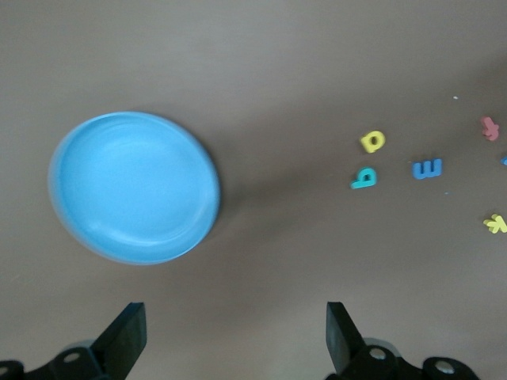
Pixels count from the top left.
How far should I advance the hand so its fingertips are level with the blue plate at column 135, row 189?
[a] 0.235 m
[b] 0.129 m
[a] 0.235 m
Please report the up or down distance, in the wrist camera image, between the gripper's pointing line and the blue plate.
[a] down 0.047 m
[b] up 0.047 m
[b] up 0.047 m
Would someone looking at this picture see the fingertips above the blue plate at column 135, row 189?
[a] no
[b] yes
[a] no
